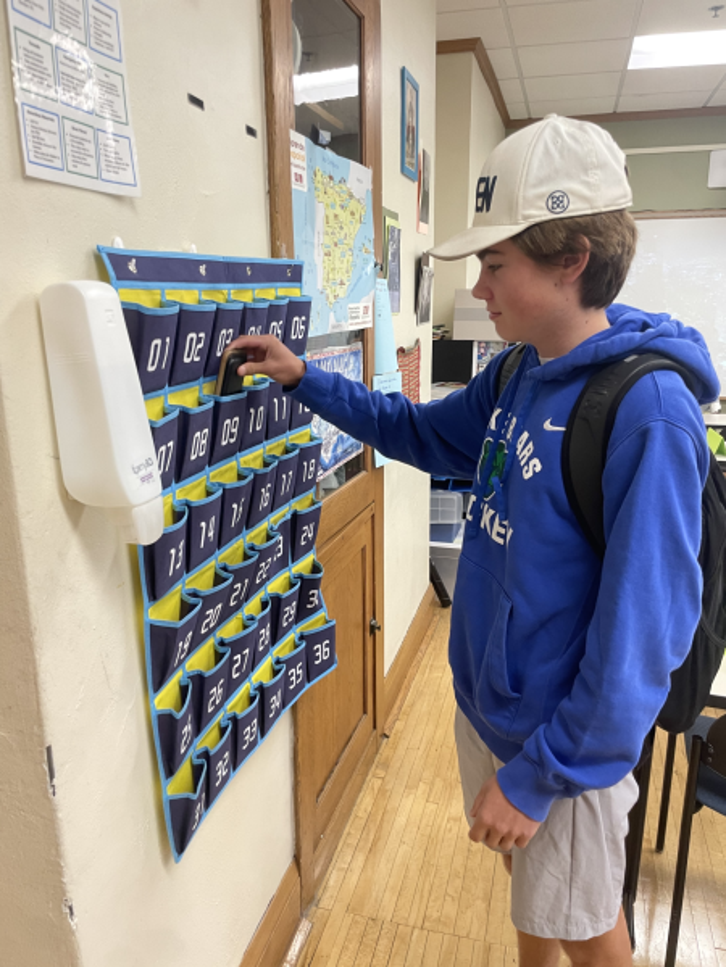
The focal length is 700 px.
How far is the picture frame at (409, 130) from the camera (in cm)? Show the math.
Edges: (409, 72), (409, 179)
Physical span ≈ 34.4 cm
Span in the image = 179 - 72 = 107 px
Distance from the camera = focal length * physical span / span in the image = 700 * 34.4 / 107 = 225.0 cm
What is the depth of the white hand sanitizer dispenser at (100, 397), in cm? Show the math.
Edges: (81, 281), (124, 542)
Physical span ≈ 26.6 cm
Span in the image = sqrt((124 - 81)^2 + (542 - 281)^2) = 265 px
Distance from the camera = focal length * physical span / span in the image = 700 * 26.6 / 265 = 70.3 cm
